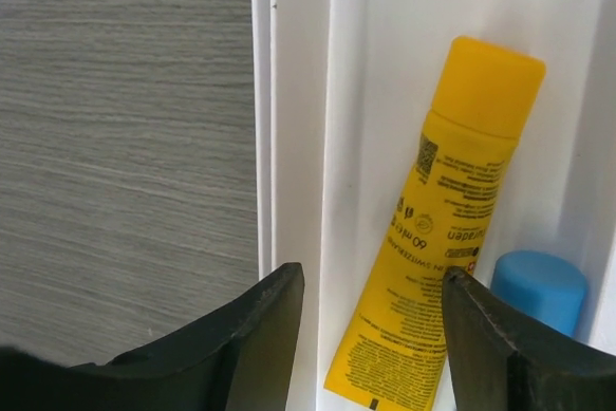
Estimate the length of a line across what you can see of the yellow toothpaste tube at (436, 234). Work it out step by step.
True span ≈ 13.6 cm
Endpoints: (373, 409), (504, 49)
Apparent span = √((504 − 373)² + (409 − 49)²) = 383 px
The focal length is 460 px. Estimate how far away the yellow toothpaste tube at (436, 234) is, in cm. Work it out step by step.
Depth = focal length × true span ÷ apparent span = 460 × 13.6 ÷ 383 = 16.3 cm
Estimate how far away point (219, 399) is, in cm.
7.3
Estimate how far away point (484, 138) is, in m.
0.14
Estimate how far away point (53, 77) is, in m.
0.21
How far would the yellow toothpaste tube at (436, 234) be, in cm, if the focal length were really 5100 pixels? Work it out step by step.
Depth = focal length × true span ÷ apparent span = 5100 × 13.6 ÷ 383 = 181.1 cm
